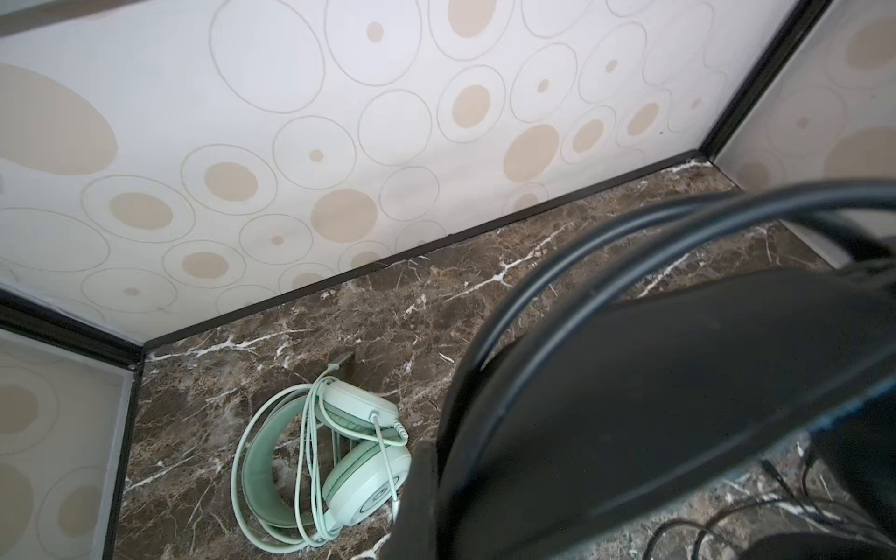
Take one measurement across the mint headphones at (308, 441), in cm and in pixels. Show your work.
True size ≈ 19.7 cm
Opposite edges: (289, 387), (341, 529)
Apparent size = √((341 - 289)² + (529 - 387)²) = 151 px
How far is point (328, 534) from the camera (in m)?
0.340
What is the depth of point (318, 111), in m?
0.376
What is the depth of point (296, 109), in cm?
36.7
